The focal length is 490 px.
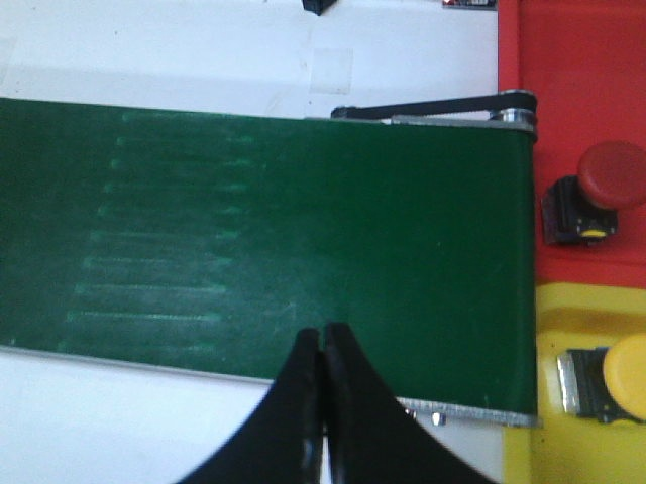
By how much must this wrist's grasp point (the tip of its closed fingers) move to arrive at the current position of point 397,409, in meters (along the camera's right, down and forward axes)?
(0.011, -0.003, -0.038)

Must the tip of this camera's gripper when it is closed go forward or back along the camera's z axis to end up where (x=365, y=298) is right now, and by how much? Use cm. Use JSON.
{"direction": "forward", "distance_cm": 12.3}

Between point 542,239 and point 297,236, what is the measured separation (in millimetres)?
150

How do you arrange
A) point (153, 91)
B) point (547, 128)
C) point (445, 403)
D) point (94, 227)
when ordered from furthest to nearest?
point (153, 91)
point (547, 128)
point (94, 227)
point (445, 403)

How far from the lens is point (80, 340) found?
248mm

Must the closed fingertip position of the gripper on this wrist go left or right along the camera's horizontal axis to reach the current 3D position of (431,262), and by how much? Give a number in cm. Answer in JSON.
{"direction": "right", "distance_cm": 5.1}

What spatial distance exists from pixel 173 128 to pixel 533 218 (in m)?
0.200

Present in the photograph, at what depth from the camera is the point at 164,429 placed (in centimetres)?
29.7

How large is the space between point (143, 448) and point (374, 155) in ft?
0.711

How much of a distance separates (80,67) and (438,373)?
35.0cm

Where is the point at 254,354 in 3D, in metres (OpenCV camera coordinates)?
(-0.034, 0.059, 0.237)

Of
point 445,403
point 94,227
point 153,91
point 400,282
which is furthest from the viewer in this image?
point 153,91

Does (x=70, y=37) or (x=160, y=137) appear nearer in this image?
(x=160, y=137)

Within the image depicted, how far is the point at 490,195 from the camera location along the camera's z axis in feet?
0.822

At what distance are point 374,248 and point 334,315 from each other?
0.039 meters

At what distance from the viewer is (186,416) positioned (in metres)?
0.298

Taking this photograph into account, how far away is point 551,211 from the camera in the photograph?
11.53 inches

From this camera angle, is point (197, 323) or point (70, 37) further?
point (70, 37)

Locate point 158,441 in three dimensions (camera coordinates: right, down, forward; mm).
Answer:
(-99, 124, 294)

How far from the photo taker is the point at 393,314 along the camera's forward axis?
0.236 metres

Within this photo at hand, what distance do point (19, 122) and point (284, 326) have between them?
200mm

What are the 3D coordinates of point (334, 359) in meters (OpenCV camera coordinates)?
(0.002, 0.025, 0.096)

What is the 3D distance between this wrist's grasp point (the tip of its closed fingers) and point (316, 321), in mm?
123

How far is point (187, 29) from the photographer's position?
15.46 inches

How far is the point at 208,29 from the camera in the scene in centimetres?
39.1

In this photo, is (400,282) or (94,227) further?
(94,227)

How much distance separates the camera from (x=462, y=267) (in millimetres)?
240
